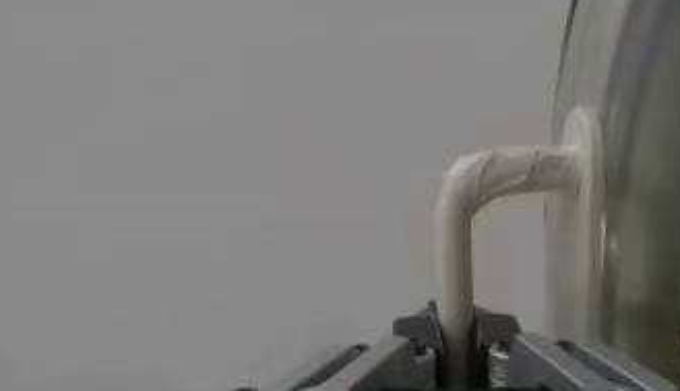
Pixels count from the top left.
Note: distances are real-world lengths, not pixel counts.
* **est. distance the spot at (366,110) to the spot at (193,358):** 9.1 inches
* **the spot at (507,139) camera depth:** 21.6 inches
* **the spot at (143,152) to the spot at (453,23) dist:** 10.6 inches
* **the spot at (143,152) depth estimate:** 20.9 inches
